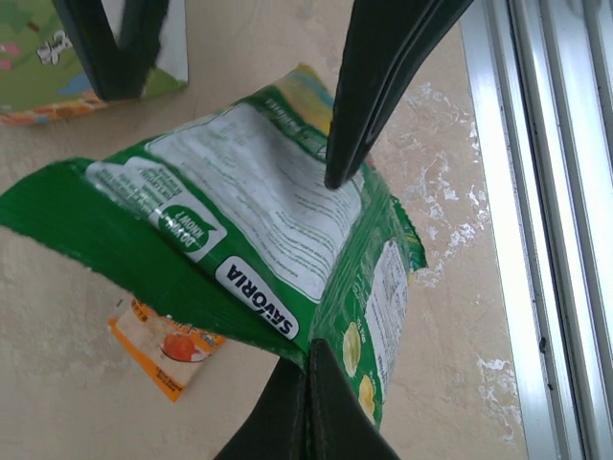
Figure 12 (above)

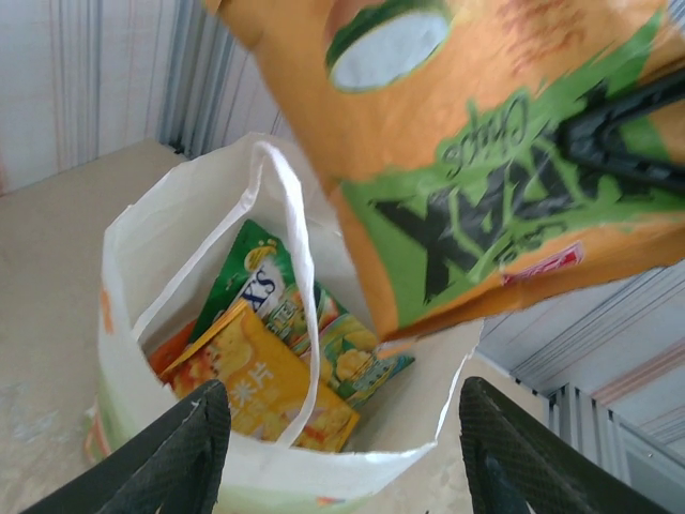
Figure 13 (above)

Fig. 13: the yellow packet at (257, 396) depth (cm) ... 31.1
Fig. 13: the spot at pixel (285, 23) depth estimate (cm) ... 14.0
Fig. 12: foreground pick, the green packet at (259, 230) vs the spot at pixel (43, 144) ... green packet at (259, 230)
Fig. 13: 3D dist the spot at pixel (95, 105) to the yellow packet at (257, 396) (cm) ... 42.3
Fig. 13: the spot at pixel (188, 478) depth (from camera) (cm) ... 8.1
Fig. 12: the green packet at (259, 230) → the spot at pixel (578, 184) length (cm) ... 28.9
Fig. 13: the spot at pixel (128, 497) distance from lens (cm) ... 5.8
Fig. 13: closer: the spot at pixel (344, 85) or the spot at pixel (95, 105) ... spot at pixel (344, 85)
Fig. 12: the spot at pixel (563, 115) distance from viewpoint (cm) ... 28.1
